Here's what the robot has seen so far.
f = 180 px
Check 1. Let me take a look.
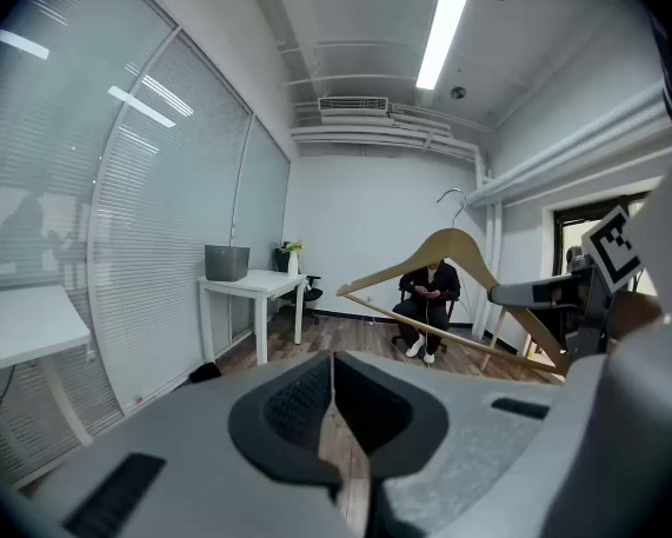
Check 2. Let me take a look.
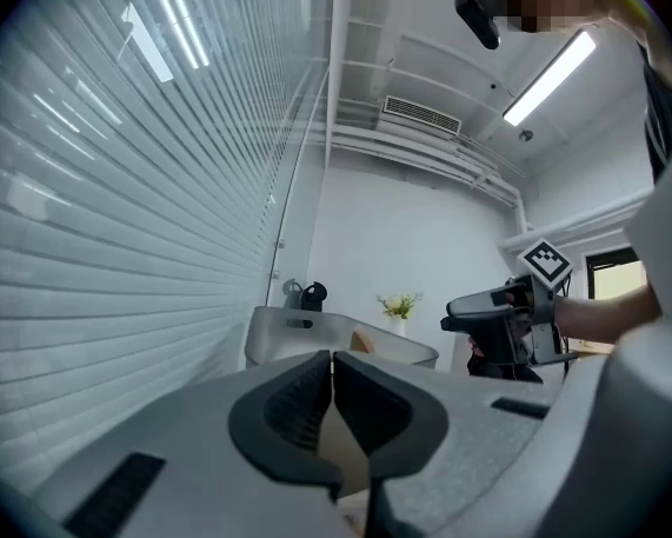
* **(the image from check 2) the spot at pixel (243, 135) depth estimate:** 1 ft
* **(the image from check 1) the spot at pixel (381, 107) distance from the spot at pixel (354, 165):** 3 ft
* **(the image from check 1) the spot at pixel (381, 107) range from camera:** 6 ft
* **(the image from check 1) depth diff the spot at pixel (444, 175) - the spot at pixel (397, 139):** 1 ft
